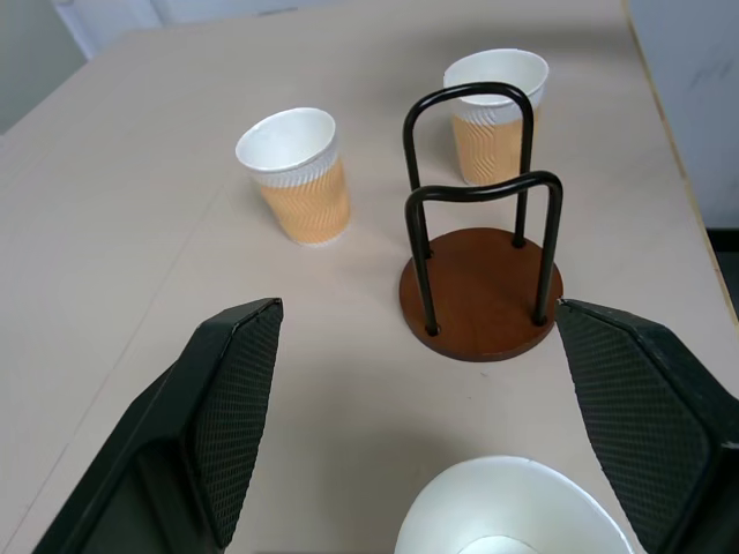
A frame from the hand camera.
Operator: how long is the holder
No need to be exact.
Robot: Approx. 15 cm
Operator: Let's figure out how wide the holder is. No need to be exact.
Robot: Approx. 7 cm
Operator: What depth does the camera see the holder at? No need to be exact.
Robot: Approx. 28 cm
